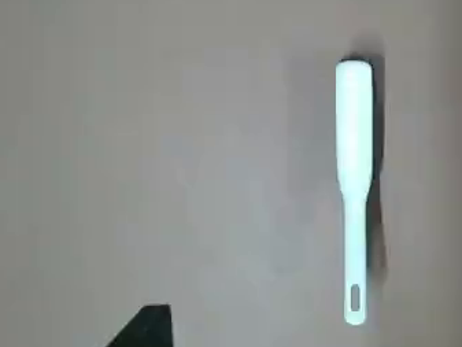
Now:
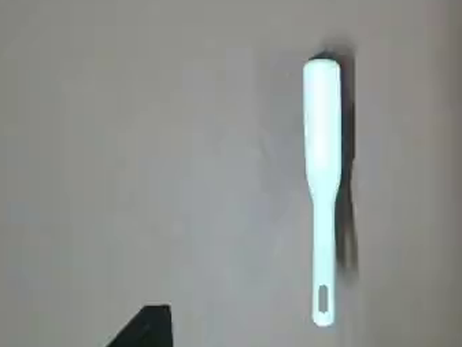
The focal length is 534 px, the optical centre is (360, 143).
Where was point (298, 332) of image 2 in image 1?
[325, 332]
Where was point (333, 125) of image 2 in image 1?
[365, 126]
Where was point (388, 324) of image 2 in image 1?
[416, 324]
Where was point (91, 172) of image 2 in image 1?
[121, 172]
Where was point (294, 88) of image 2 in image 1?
[325, 91]
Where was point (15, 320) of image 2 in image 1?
[46, 319]
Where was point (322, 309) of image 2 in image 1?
[354, 308]
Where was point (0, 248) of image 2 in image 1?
[31, 248]
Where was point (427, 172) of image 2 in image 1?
[455, 173]
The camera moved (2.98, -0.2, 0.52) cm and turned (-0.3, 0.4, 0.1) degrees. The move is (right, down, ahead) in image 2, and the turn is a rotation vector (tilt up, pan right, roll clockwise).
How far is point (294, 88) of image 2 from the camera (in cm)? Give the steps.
In image 1: (325, 91)
Lens distortion: small
Corrected for the turn = (325, 91) rotated by (0.3, -0.4, -0.1) degrees = (321, 88)
Disparity in x = 321 − 294 = 27 px
Pixels from centre = 321 − 360 = -39 px
Depth = (focal length × move right − pixels from centre × move ahead) / disparity = (534 × 2.98 − (-39) × 0.52) / 27 = (1591.32 − (-20.28)) / 27 = 1611.6 / 27 = 59.7 cm
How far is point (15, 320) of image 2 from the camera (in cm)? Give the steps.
In image 1: (46, 319)
Lens distortion: small
Corrected for the turn = (46, 319) rotated by (0.3, -0.4, -0.1) degrees = (42, 317)
Disparity in x = 42 − 15 = 27 px
Pixels from centre = 42 − 360 = -318 px
Depth = (focal length × move right − pixels from centre × move ahead) / disparity = (534 × 2.98 − (-318) × 0.52) / 27 = (1591.32 − (-165.36)) / 27 = 1756.68 / 27 = 65.1 cm
